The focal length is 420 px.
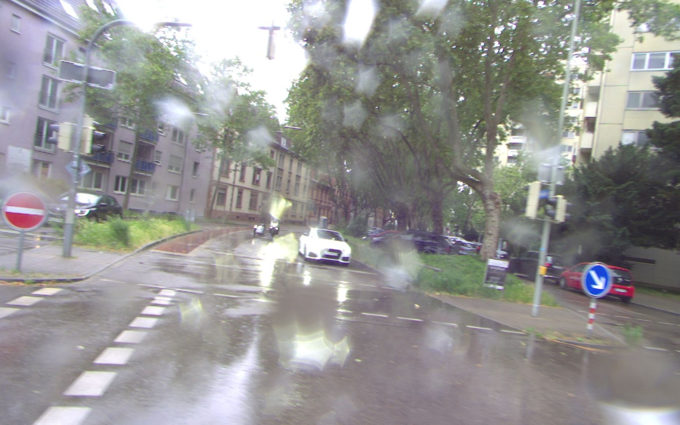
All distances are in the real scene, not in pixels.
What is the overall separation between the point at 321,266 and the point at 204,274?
20.4 feet

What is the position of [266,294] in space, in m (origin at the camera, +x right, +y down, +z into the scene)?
(-1.49, 1.63, 8.70)

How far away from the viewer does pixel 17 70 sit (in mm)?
28438

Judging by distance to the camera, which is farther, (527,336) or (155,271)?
(155,271)

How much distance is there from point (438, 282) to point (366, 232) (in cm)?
2150

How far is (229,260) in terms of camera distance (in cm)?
1363

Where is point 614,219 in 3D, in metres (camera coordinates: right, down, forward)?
(17.16, 0.41, 25.23)

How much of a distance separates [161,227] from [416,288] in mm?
11101

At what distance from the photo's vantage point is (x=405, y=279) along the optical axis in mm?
13870

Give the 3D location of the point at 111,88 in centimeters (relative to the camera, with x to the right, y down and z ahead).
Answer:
(-518, -270, 1008)

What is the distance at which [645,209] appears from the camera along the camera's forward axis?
25.6 metres

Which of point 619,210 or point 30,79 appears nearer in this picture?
point 619,210

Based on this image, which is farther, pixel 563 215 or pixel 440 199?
pixel 440 199

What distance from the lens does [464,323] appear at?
836cm

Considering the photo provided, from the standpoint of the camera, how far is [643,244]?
2361cm

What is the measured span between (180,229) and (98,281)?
13978 mm

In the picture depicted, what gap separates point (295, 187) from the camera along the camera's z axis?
7419cm

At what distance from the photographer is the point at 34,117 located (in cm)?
2962

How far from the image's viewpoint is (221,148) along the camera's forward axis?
45696 millimetres

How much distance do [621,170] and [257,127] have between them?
3024cm

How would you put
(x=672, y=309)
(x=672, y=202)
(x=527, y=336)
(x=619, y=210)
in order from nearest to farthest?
(x=527, y=336) < (x=672, y=309) < (x=672, y=202) < (x=619, y=210)

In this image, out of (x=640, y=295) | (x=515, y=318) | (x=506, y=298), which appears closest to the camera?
(x=515, y=318)

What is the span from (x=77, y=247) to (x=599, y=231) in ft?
85.0
